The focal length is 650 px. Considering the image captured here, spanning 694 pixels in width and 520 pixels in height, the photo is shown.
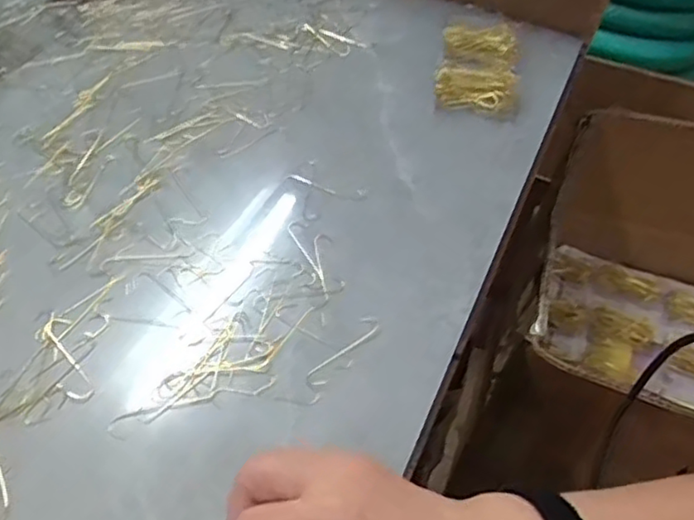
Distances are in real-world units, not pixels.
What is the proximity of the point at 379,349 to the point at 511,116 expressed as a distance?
275mm

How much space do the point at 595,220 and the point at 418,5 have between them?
1.133 feet

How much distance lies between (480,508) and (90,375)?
243 millimetres

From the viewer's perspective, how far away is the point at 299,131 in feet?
1.856

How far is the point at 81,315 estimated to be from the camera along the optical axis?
42.8 centimetres

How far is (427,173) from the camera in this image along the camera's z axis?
53.1 cm

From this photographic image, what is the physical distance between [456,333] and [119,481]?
22.7cm

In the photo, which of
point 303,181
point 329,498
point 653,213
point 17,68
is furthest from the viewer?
point 653,213

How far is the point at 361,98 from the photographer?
59.6 cm

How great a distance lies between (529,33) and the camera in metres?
0.656

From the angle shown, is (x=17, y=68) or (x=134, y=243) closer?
(x=134, y=243)

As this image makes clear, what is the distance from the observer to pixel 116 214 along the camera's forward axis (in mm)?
486

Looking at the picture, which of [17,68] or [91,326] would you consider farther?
[17,68]

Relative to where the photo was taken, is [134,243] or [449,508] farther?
[134,243]

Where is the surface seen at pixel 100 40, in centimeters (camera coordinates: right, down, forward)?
(-24.1, -21.5, 63.5)

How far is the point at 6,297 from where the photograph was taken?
43.3 cm

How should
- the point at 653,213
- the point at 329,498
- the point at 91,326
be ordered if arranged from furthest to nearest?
the point at 653,213 → the point at 91,326 → the point at 329,498

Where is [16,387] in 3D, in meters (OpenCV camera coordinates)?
(-0.198, 0.077, 0.391)

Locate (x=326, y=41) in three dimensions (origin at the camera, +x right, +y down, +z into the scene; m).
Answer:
(-0.021, -0.221, 0.658)

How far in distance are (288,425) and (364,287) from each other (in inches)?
4.58

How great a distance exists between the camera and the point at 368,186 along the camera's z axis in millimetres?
520

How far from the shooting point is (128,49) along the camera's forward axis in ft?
2.102

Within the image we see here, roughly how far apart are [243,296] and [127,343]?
0.081 metres
